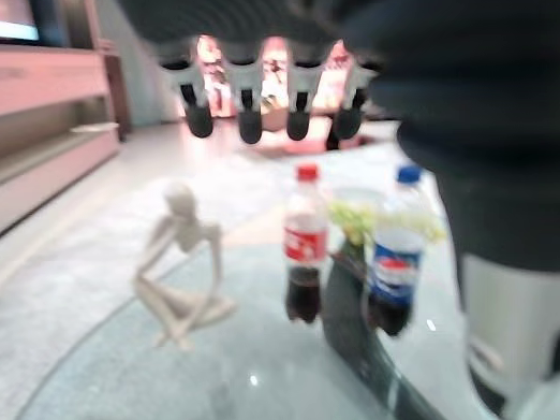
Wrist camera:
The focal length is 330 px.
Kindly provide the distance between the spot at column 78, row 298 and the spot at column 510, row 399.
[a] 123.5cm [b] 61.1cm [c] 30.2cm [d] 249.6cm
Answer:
[a] 123.5cm
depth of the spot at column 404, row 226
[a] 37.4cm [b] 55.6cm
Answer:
[a] 37.4cm
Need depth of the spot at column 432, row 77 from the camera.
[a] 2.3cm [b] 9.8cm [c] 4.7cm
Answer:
[c] 4.7cm
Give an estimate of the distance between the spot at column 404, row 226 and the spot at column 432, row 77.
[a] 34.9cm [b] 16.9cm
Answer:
[a] 34.9cm
